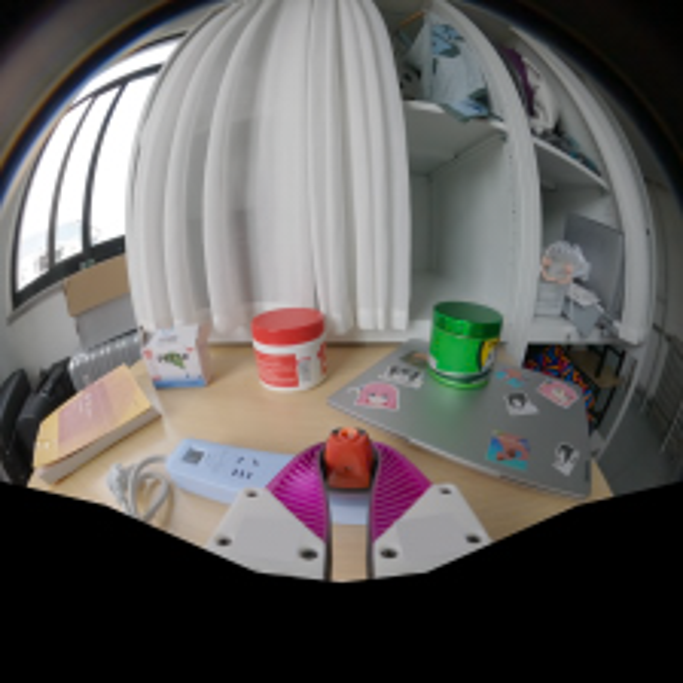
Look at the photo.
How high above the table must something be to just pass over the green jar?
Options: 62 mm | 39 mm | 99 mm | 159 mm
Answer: 99 mm
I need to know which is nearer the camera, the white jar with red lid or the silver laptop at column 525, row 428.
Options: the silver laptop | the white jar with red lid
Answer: the silver laptop
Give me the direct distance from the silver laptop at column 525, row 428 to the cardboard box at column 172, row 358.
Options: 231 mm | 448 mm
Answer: 448 mm
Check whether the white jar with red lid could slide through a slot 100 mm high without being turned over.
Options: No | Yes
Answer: Yes
